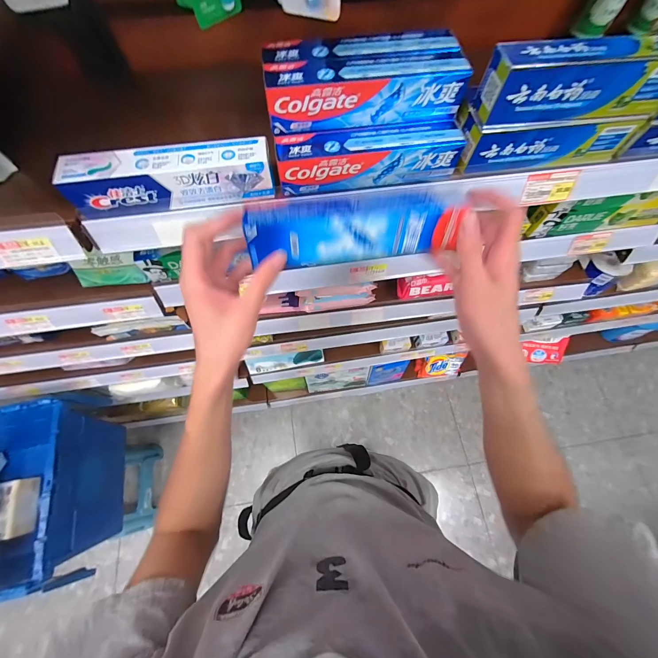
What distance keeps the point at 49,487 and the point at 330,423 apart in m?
0.98

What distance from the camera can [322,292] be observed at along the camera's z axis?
0.64 meters

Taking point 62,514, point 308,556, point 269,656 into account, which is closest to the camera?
point 269,656

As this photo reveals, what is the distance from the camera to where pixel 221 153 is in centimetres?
31.8

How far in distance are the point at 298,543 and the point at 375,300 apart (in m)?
0.46

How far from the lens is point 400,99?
31.5 centimetres

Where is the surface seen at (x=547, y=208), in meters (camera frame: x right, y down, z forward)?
(0.342, -0.189, 0.473)

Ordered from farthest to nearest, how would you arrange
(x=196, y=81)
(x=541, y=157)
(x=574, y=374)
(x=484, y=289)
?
(x=574, y=374) > (x=196, y=81) > (x=541, y=157) > (x=484, y=289)

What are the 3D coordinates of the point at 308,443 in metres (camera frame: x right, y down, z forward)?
(-0.097, 0.536, 1.418)

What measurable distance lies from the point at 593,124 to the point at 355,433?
4.281 feet

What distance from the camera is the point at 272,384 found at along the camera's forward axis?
1.26m

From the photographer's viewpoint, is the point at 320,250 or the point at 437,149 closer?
the point at 320,250

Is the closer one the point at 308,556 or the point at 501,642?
the point at 501,642

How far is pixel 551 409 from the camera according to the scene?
140.7 centimetres

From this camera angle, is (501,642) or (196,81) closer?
(501,642)

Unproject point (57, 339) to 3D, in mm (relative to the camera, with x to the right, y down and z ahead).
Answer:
(-586, 22, 650)

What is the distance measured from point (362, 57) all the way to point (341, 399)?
128.8cm

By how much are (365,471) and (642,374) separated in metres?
1.68

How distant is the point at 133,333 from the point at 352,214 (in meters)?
0.57

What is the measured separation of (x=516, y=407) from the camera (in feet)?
1.00

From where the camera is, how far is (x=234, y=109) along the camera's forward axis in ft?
1.75

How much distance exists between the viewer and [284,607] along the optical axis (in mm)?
243

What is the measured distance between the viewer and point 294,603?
9.73 inches
